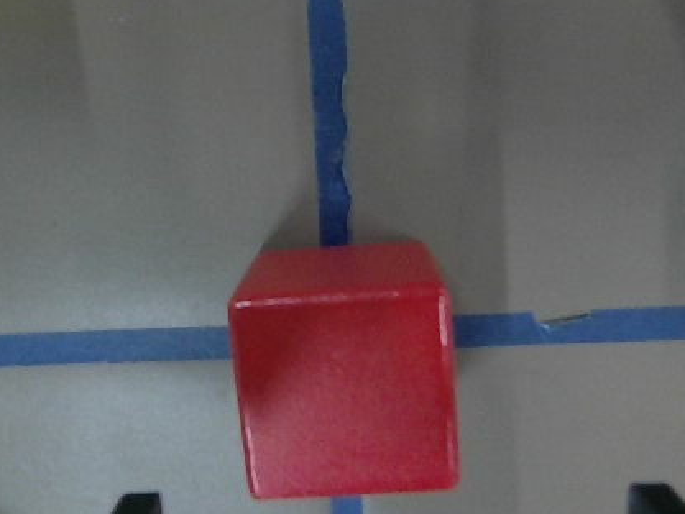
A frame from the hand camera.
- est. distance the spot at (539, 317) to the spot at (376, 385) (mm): 67
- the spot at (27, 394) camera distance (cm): 22.8
